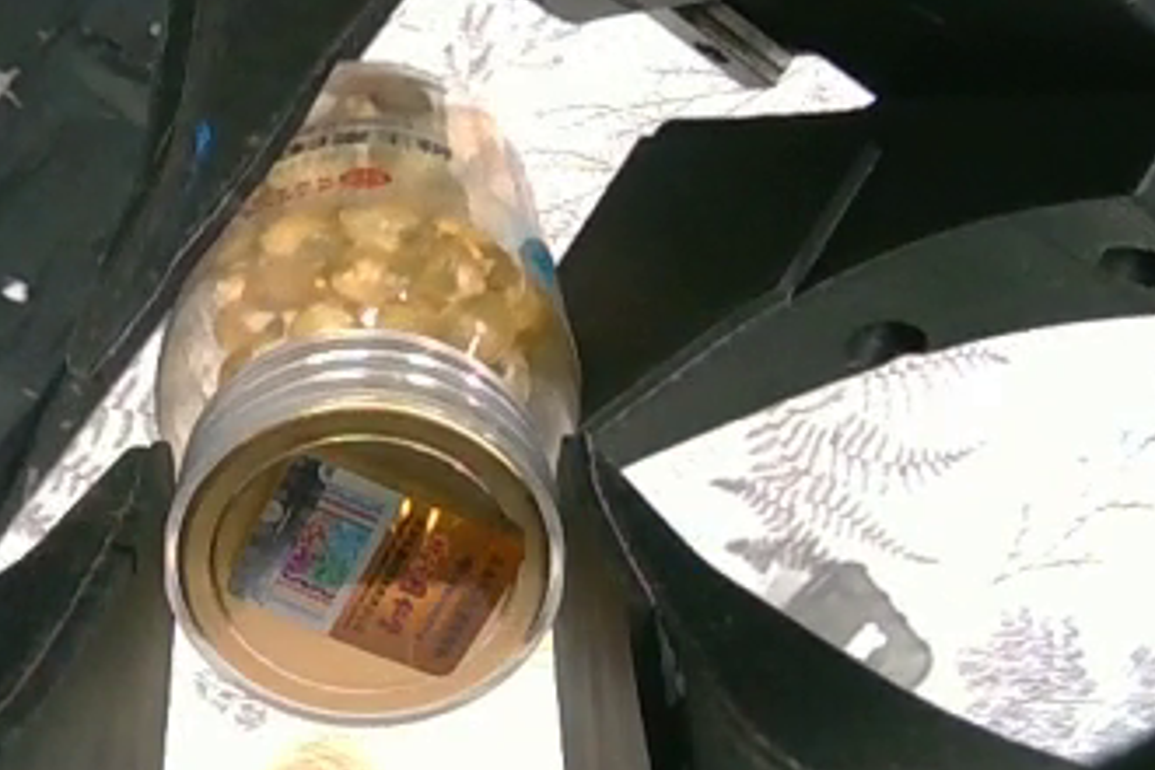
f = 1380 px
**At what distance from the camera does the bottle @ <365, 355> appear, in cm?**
13.8 centimetres or so.

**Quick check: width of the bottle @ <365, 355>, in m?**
Somewhere near 0.048 metres.

